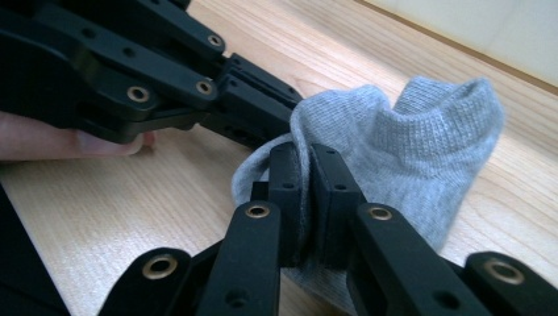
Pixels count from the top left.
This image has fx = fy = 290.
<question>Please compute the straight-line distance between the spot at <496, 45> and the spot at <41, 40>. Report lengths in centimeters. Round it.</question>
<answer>19 cm</answer>
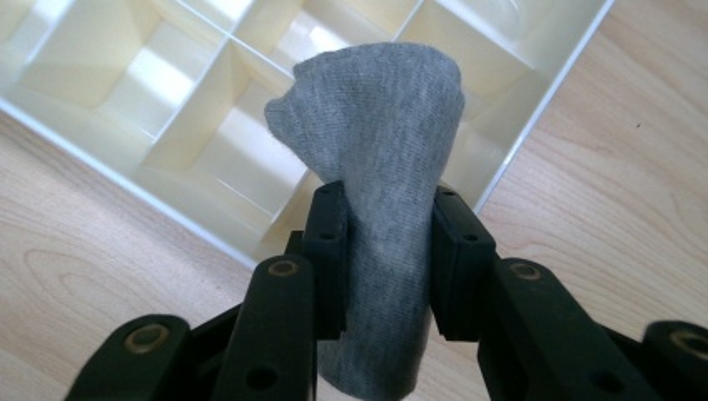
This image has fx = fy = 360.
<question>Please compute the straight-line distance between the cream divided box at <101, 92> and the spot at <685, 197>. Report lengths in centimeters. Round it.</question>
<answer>33 cm</answer>
